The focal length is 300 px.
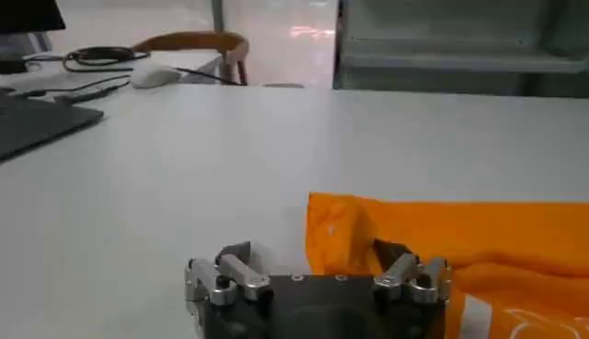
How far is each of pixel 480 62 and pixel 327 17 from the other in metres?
0.840

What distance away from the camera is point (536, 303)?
188mm

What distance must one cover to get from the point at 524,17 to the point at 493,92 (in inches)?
13.34

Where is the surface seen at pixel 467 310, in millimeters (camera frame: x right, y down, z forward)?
(104, 83, 182)

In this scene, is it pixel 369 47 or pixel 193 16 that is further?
pixel 193 16

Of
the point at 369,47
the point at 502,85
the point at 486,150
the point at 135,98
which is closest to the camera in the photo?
the point at 486,150

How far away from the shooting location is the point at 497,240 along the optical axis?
9.15 inches

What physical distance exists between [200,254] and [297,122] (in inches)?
10.92

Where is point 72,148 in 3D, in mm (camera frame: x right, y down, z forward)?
(-280, -31, 377)

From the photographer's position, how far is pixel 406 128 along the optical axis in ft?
1.425

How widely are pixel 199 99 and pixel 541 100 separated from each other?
2.023 feet

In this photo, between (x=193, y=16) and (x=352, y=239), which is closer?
(x=352, y=239)

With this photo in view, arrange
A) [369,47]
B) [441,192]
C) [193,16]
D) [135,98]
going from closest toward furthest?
1. [441,192]
2. [135,98]
3. [369,47]
4. [193,16]

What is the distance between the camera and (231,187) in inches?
11.94

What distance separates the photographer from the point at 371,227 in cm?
24.1

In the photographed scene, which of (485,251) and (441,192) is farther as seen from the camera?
(441,192)

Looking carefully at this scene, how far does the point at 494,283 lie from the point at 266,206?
0.591 feet

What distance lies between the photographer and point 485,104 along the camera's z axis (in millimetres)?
527

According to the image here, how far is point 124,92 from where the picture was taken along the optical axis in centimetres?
58.6

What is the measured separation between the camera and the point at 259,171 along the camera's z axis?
1.083ft

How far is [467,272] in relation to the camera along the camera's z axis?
200 millimetres

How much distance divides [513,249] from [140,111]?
1.721 feet

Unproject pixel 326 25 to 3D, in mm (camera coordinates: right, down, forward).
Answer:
(170, -815, 1669)
